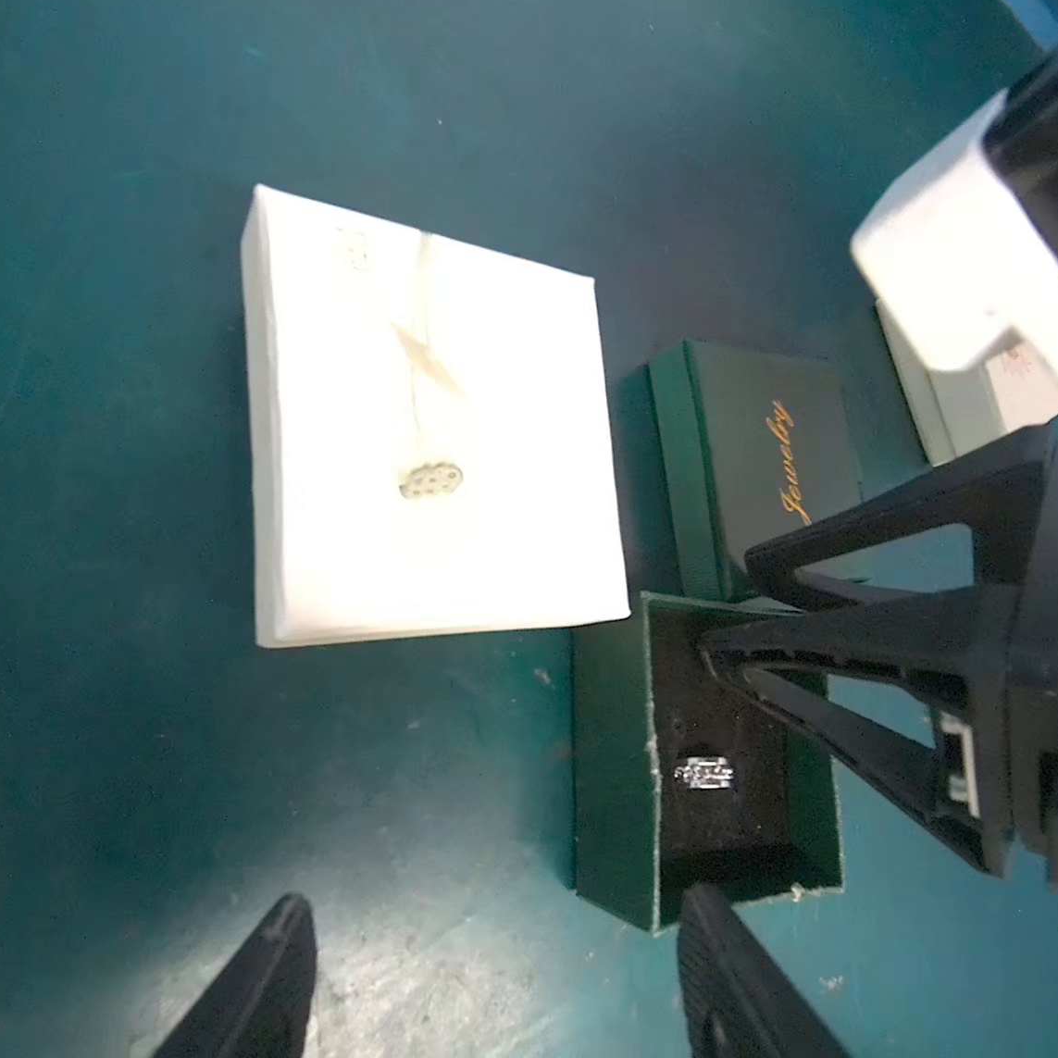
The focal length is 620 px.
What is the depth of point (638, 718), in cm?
16.3
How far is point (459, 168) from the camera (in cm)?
19.4
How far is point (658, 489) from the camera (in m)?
0.22
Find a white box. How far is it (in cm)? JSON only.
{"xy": [431, 458], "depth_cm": 13.6}
